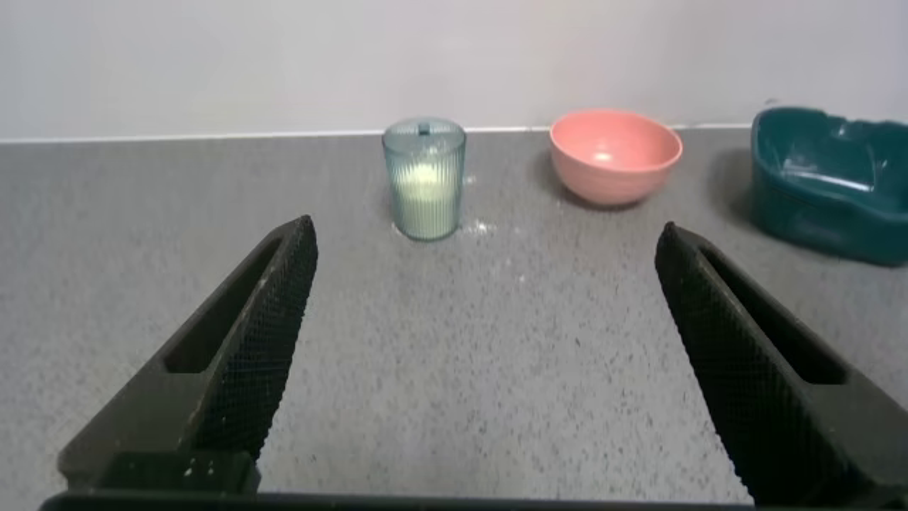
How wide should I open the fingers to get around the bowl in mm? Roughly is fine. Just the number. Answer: 137
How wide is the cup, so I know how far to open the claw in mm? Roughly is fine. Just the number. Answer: 75
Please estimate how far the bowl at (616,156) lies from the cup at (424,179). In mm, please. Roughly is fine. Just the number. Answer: 270
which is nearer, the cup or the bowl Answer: cup
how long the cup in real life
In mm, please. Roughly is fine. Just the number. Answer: 133
